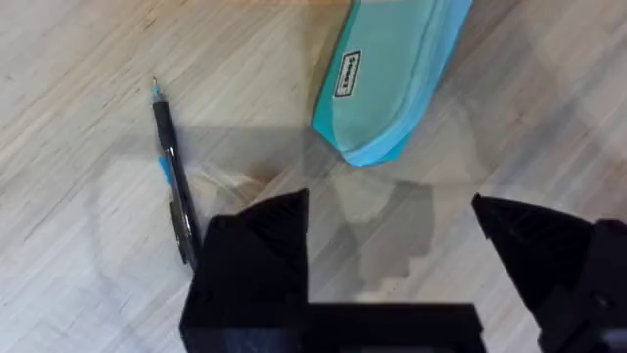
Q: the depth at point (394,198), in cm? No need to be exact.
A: 31
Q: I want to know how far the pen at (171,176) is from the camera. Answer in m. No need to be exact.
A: 0.26
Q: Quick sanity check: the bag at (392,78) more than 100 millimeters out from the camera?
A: yes
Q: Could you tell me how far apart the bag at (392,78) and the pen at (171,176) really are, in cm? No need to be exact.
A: 17
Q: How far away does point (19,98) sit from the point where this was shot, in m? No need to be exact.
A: 0.25
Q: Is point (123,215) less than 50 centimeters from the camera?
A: yes
